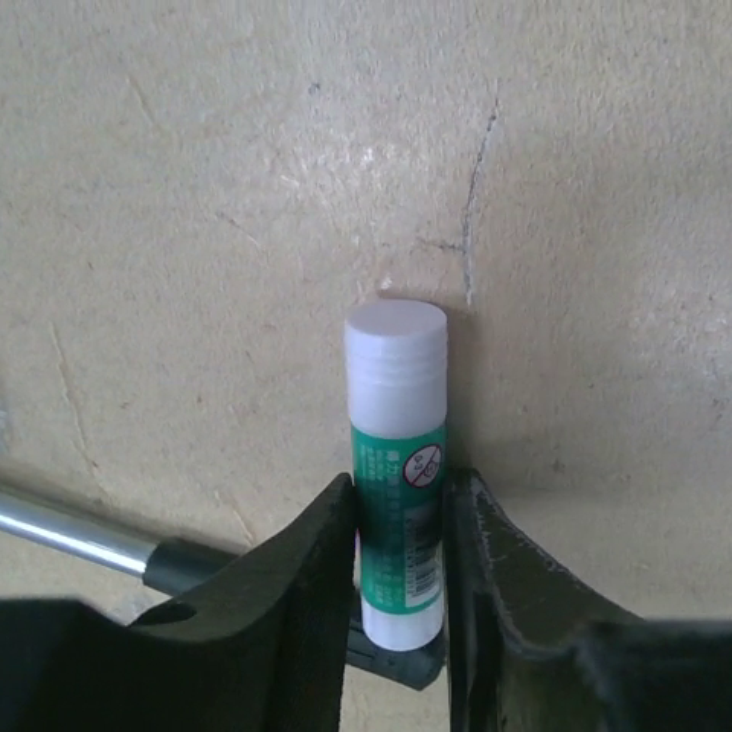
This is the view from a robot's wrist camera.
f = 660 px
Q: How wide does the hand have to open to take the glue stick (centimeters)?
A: 1.8
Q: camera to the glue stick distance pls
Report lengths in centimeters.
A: 12.3
